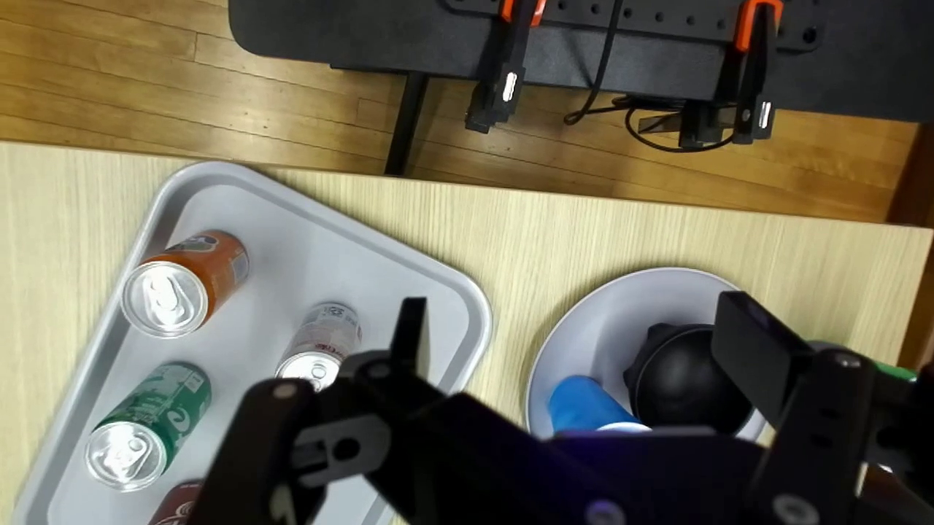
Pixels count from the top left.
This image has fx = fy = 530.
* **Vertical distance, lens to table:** 18.5 inches
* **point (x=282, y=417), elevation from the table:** 14.9 inches
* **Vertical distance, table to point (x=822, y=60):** 1.6 inches
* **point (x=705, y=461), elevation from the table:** 15.7 inches
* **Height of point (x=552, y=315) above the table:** 0.0 inches
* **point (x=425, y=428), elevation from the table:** 15.3 inches
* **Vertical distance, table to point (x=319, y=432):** 14.7 inches
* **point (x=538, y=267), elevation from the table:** 0.0 inches
